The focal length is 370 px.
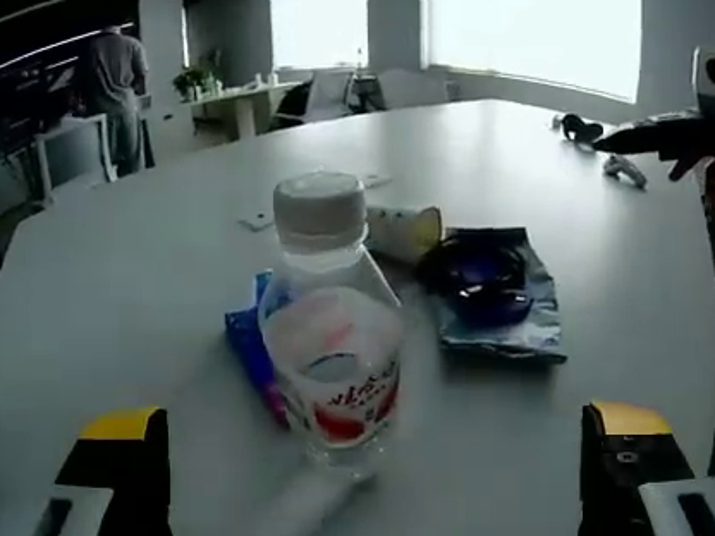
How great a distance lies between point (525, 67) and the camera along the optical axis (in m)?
2.098

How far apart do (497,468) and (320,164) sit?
2.180 feet

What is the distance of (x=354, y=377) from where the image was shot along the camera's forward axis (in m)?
0.137

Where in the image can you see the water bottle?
[332,344]

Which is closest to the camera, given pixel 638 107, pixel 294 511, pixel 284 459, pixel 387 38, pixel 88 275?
pixel 294 511

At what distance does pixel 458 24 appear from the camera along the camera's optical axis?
2307mm

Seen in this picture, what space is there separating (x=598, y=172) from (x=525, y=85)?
6.127 feet

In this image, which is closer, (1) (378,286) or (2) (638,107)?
(1) (378,286)

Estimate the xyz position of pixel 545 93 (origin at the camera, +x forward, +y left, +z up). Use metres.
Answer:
(2.043, -1.282, 1.184)

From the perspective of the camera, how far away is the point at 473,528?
0.530 feet

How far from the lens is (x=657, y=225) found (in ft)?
1.543

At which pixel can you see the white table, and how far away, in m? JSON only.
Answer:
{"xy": [122, 301], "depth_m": 0.354}

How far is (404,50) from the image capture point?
2.710 metres

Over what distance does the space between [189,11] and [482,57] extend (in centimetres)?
561.0

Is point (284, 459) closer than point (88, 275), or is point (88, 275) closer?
point (284, 459)

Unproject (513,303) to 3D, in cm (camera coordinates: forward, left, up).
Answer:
(30.6, -13.9, -3.2)

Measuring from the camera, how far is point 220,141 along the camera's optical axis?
427.8cm

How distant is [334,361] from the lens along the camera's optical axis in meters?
0.133

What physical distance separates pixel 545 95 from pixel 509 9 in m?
0.700
